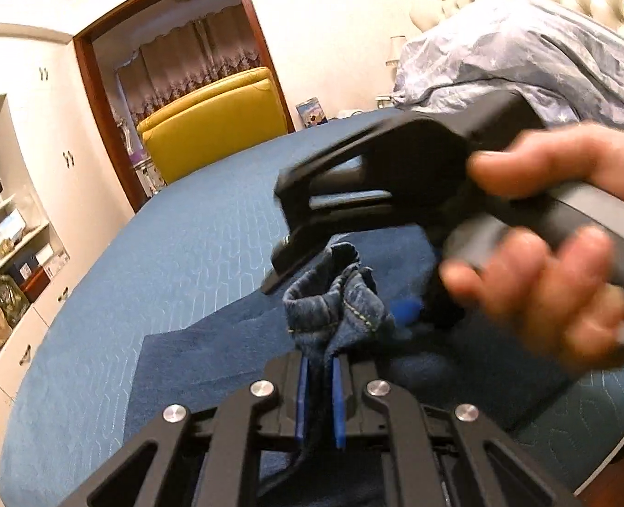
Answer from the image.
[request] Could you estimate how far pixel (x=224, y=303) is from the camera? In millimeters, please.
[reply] Approximately 363 millimeters.
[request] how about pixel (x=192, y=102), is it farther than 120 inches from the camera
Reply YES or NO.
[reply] NO.
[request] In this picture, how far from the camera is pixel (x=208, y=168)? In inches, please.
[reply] Approximately 55.0 inches.
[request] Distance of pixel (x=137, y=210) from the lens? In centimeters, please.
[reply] Approximately 231.9 centimeters.
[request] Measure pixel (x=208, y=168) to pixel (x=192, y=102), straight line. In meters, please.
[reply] Approximately 0.412 meters.
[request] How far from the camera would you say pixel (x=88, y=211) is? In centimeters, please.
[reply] Approximately 167.5 centimeters.
